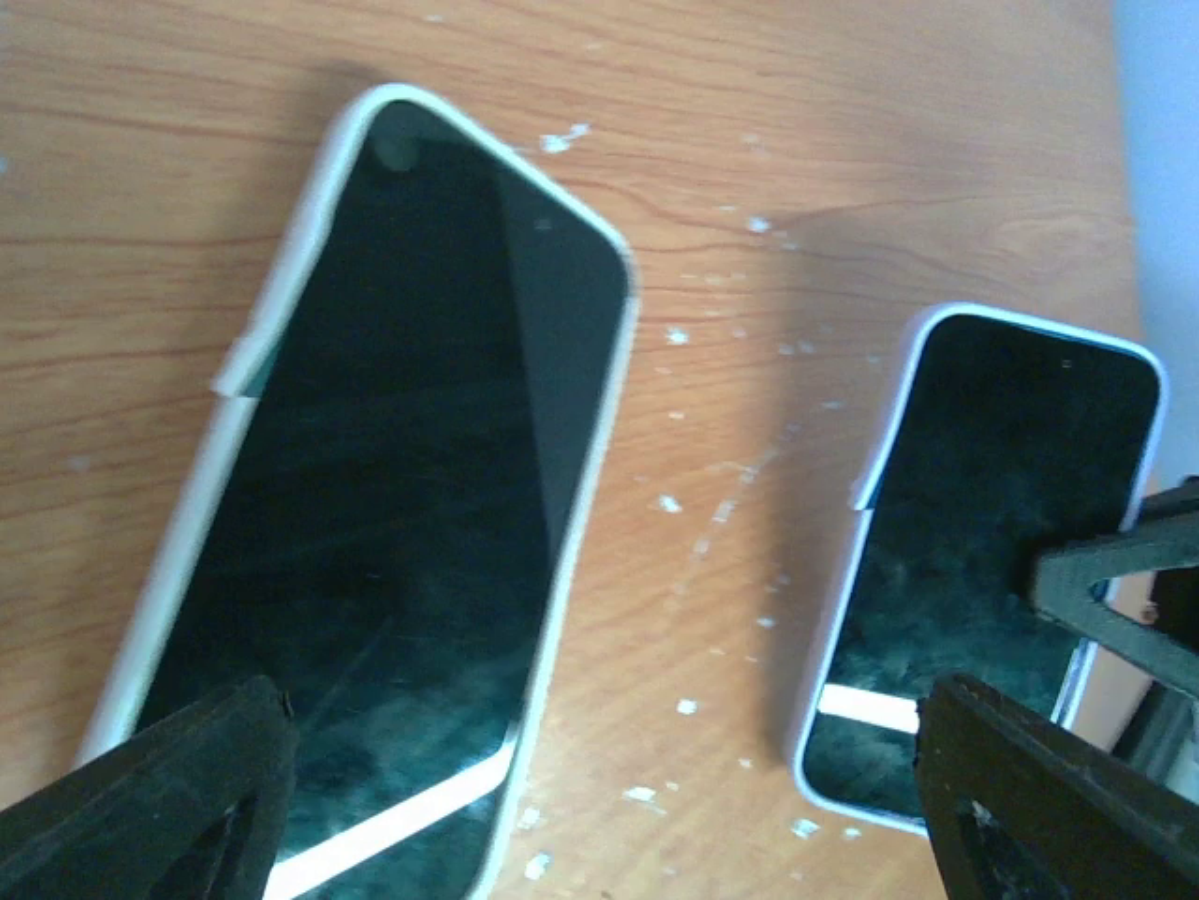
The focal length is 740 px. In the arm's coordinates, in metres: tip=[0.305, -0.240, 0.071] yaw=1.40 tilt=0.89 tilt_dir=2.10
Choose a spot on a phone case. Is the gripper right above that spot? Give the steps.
Phone case: at (864, 488)
Where the gripper would land: (410, 663)
Error right in the picture ~ 0.130 m
Error up in the picture ~ 0.034 m
Picture right, in the arm's axes = (cos(yaw), sin(yaw)) = (cos(1.40), sin(1.40)) = (0.170, 0.985)
Picture up, in the arm's axes = (-sin(yaw), cos(yaw)) = (-0.985, 0.170)
Move = error right * picture right + error up * picture up = 0.130 * (0.170, 0.985) + 0.034 * (-0.985, 0.170) = (-0.011, 0.134) m
Goal = tip + move = (0.305, -0.240) + (-0.011, 0.134) = (0.294, -0.106) m
Length of the move = sqrt((-0.011)**2 + 0.134**2) = 0.134 m
Lined up (within 0.02 m)? 0.134 >= 0.02, so no
